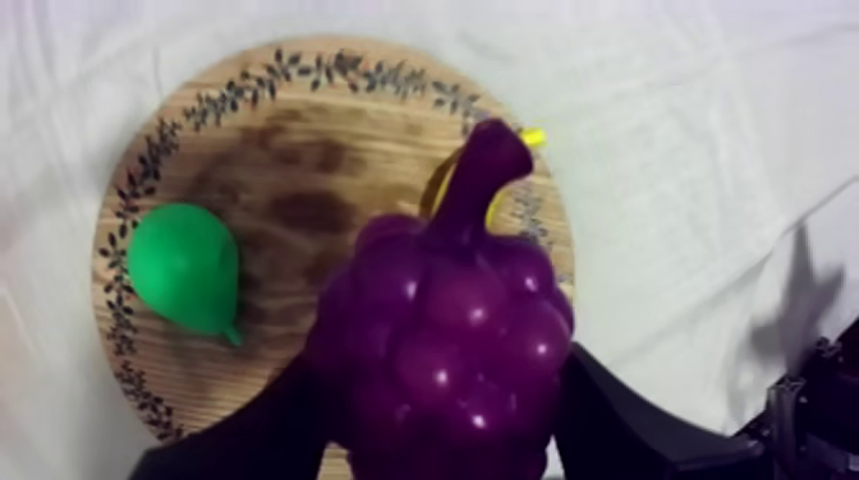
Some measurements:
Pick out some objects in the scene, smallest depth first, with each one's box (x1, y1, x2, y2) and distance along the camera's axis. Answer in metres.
1. green toy pear: [128, 203, 242, 346], 0.233 m
2. round wooden board: [92, 37, 573, 442], 0.295 m

